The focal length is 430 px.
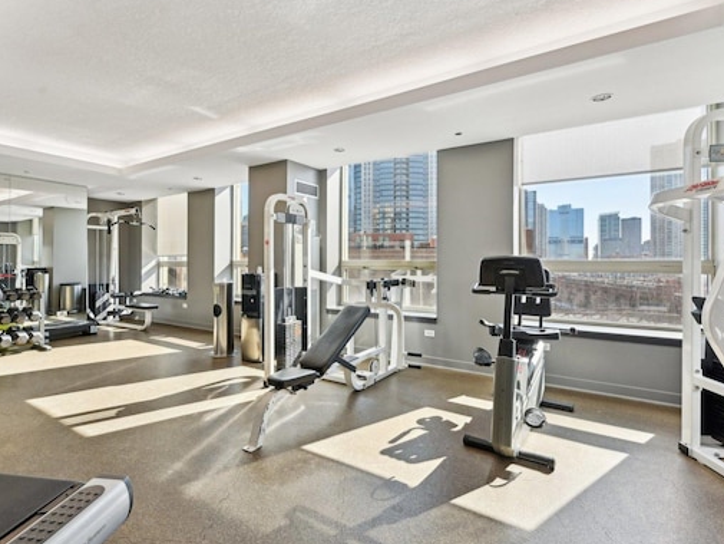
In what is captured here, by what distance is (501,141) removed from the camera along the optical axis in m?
4.66

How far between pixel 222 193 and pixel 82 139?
236 cm

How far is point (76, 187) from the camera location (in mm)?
6708

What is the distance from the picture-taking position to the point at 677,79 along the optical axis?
327cm

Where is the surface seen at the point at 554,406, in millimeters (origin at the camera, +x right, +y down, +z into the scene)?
(1579, 1121, 3683)

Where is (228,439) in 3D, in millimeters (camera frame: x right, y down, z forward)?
(-903, 1132, 2830)

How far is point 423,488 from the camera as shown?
2300 mm

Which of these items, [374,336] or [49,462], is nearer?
[49,462]

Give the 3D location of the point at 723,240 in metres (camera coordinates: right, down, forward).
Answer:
(3.00, -0.26, 3.86)

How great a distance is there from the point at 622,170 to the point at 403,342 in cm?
268

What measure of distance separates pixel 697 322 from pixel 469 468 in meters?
1.57

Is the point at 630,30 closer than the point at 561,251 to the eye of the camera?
Yes

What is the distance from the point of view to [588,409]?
3.68 m

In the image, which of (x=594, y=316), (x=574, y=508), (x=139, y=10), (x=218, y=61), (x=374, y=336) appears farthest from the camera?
(x=374, y=336)

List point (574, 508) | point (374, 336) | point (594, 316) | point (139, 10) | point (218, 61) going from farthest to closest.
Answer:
1. point (374, 336)
2. point (594, 316)
3. point (218, 61)
4. point (139, 10)
5. point (574, 508)

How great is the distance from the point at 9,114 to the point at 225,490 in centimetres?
459

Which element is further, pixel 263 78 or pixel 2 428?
pixel 263 78

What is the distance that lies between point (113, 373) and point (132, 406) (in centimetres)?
120

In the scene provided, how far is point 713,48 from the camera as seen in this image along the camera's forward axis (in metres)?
2.84

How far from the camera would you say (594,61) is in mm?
2980

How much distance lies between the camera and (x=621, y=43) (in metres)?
2.83

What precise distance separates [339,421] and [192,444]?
106cm

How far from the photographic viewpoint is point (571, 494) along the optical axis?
2.31 meters
